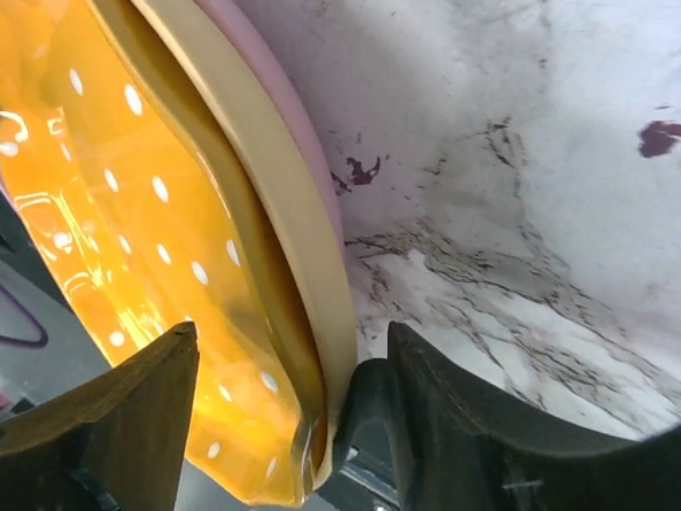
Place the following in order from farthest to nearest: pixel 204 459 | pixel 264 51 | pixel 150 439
pixel 204 459, pixel 264 51, pixel 150 439

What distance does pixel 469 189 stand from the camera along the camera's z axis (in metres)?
0.147

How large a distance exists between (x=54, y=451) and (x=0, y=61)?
0.572 ft

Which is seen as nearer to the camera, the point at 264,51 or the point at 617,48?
the point at 617,48

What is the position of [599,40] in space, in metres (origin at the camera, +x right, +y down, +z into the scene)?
(0.053, -0.044, 0.111)

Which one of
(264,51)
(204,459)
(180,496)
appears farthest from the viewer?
(180,496)

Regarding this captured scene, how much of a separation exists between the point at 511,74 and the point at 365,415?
0.091 meters

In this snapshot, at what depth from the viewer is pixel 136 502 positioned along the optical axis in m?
0.093

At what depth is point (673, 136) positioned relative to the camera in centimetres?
11.4

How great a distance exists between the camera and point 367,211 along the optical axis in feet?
0.563

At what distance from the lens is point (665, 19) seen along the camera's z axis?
0.339ft

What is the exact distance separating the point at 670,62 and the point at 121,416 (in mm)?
123

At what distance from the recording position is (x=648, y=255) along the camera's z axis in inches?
5.19

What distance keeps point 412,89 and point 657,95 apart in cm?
5.5

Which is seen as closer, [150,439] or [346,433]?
[150,439]

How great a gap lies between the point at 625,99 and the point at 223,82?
0.277 feet

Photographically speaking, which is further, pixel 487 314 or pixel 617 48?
pixel 487 314

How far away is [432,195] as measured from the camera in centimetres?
15.5

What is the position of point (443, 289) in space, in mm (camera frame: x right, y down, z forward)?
(33, 11, 174)

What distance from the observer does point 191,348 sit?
0.137 metres

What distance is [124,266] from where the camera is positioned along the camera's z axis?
0.225 metres

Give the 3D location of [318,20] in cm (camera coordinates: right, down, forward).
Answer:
(-0.6, -6.3, 14.1)
